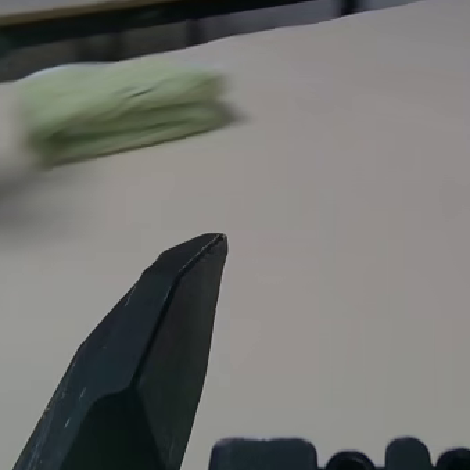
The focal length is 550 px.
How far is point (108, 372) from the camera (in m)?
0.078
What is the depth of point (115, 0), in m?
1.214
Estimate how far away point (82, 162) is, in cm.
47.0
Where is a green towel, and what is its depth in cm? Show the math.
Position in the image: (83, 111)
Edge pixels: (22, 123), (222, 83)
Size in the image = sqrt((222 - 22)^2 + (123 - 83)^2) = 204 px
Real size ≈ 18.9 cm
Depth = focal length * real size / size in the image = 550 * 18.9 / 204 = 51.0 cm
